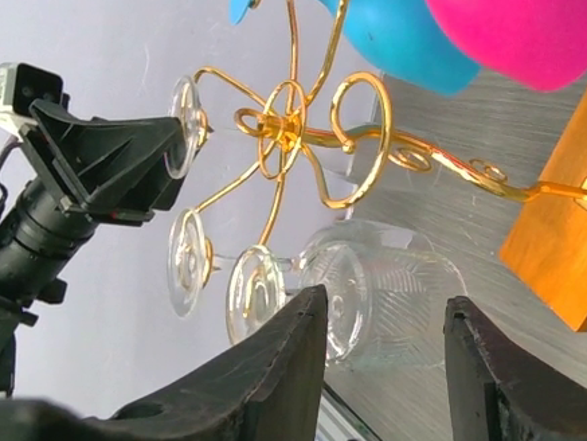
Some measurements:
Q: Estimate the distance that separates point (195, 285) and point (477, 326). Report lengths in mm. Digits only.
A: 281
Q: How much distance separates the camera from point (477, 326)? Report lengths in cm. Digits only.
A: 10.7
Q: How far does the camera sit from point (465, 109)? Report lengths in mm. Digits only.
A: 657
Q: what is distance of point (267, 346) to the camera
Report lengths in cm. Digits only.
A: 10.3
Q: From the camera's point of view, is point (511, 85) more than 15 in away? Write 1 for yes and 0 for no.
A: 1
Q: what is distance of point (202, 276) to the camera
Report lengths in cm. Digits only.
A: 37.4
